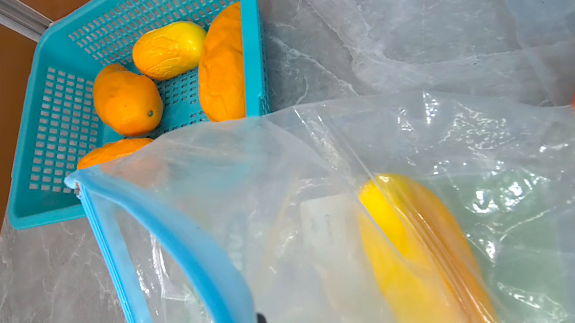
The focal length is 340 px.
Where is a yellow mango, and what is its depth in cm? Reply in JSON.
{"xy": [168, 50], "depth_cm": 43.0}
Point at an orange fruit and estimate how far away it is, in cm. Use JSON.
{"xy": [123, 91], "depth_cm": 42.4}
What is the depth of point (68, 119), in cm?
49.6
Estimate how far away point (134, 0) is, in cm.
43.3
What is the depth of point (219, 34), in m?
0.39
